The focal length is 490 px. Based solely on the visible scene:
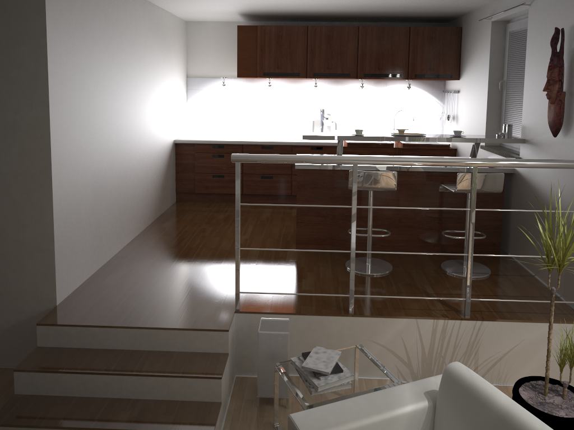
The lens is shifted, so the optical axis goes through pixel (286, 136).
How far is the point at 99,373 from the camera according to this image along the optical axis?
280 centimetres

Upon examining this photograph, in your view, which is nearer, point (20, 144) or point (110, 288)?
point (20, 144)

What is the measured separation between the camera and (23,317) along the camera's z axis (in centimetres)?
332

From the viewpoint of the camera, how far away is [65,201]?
339cm

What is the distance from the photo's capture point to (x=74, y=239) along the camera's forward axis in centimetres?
353

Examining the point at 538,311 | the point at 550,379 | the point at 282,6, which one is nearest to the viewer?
the point at 550,379

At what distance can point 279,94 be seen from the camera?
6.69 m

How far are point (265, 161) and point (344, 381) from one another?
1335 millimetres

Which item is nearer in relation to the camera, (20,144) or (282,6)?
(20,144)

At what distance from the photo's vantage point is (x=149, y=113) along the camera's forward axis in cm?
516

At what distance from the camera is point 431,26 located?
5893 millimetres

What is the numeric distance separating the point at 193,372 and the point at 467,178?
2.38 m

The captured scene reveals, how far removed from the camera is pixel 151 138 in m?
5.23

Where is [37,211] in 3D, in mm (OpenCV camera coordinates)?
(-1644, 498, 3239)

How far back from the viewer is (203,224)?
5271 millimetres

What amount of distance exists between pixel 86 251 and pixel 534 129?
3659 millimetres

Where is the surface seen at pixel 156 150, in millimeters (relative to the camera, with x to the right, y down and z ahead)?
(-1444, 158, 5414)

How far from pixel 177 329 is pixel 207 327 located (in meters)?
0.18

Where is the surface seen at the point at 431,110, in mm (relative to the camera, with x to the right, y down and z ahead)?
(1954, -351, 6619)

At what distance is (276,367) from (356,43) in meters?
4.12

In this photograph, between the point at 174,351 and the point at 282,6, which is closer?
the point at 174,351

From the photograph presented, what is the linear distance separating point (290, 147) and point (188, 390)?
3.63 m

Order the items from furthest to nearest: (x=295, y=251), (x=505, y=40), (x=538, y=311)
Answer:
(x=505, y=40)
(x=295, y=251)
(x=538, y=311)
